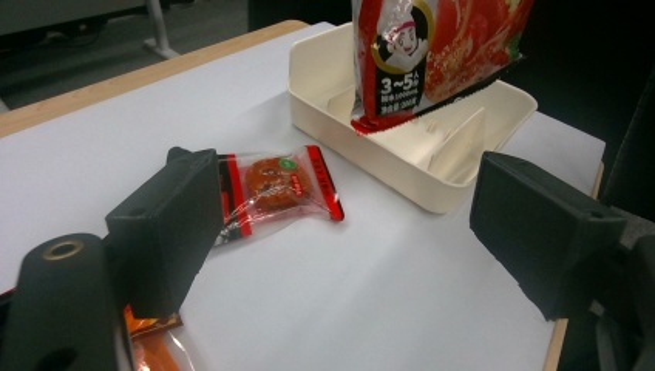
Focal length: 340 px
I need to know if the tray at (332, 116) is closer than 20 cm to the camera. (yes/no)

No

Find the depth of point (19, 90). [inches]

About 56.7 in

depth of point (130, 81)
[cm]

About 46.1 cm

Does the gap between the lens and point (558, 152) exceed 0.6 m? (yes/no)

No

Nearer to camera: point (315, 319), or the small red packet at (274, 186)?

Point (315, 319)

